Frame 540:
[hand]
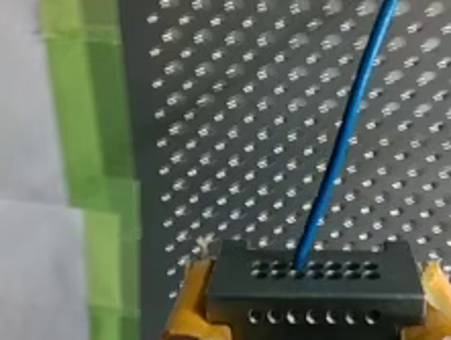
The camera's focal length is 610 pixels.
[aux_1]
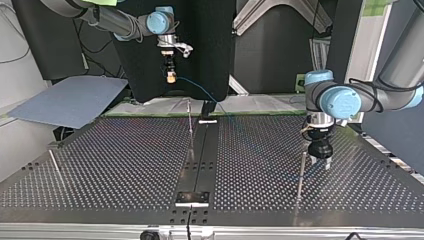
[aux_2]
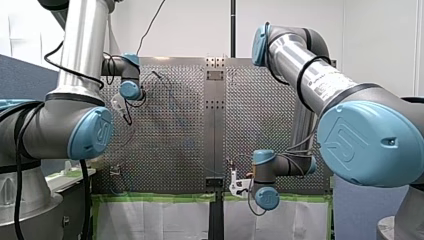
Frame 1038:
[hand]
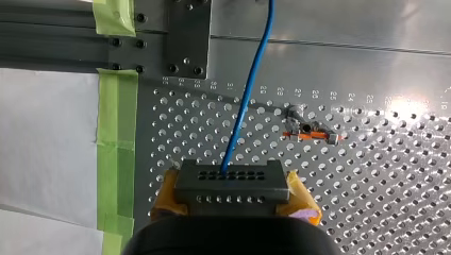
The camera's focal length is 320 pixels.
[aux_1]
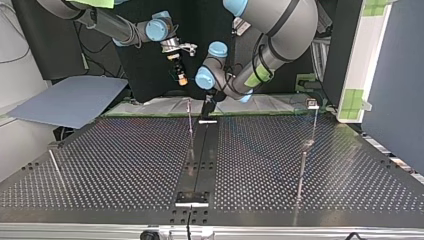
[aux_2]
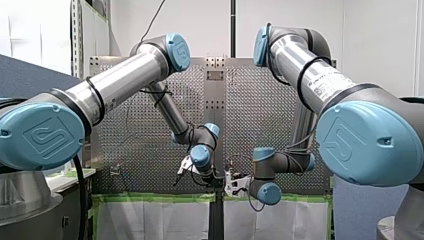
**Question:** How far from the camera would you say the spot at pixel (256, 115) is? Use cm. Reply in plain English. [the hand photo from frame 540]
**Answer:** Relative to the camera, the spot at pixel (256, 115) sits at a depth of 40.3 cm.

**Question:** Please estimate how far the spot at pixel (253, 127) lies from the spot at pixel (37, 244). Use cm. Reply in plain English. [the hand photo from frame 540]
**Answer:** distance from the spot at pixel (253, 127) to the spot at pixel (37, 244) is roughly 19.4 cm

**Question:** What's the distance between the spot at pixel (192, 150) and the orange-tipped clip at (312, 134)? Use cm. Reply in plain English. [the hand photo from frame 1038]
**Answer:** distance from the spot at pixel (192, 150) to the orange-tipped clip at (312, 134) is roughly 20.6 cm

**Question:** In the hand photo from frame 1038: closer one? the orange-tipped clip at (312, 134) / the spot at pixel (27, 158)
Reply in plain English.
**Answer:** Between the orange-tipped clip at (312, 134) and the spot at pixel (27, 158), the one more in the foreground is the orange-tipped clip at (312, 134).

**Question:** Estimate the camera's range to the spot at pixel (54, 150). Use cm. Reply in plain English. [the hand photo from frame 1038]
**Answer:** Judging by eye, the spot at pixel (54, 150) is 42.7 cm from the camera.

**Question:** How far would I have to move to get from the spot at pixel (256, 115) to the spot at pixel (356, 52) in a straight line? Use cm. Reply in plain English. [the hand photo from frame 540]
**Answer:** Between the spot at pixel (256, 115) and the spot at pixel (356, 52), the distance is 7.6 cm.

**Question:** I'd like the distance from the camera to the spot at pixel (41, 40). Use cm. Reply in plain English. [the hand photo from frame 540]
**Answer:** The camera sees the spot at pixel (41, 40) at a depth of 41.8 cm.

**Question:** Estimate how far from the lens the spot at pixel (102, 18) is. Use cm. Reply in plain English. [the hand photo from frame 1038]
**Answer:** The range from the camera to the spot at pixel (102, 18) is 38.3 cm.

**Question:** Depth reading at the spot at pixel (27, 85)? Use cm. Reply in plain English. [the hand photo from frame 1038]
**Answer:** The distance between the camera and the spot at pixel (27, 85) comes out to 41.6 cm.

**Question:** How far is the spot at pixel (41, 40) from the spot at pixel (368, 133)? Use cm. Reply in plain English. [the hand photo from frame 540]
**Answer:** The straight-line distance between the spot at pixel (41, 40) and the spot at pixel (368, 133) is 21.8 cm.

